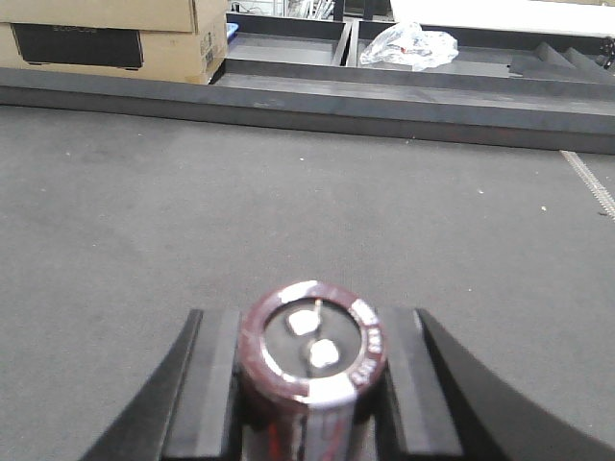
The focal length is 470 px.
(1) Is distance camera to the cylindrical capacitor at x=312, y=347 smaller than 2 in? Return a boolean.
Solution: false
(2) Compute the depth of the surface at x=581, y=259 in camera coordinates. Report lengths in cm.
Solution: Roughly 65.0 cm.
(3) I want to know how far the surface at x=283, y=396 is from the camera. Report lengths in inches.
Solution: Depth: 3.4 in.
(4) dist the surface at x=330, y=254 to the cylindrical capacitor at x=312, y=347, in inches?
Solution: ~21.9 in
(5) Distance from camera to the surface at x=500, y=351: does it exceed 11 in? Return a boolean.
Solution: true
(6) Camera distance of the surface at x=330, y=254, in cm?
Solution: Roughly 64.7 cm from the viewpoint.
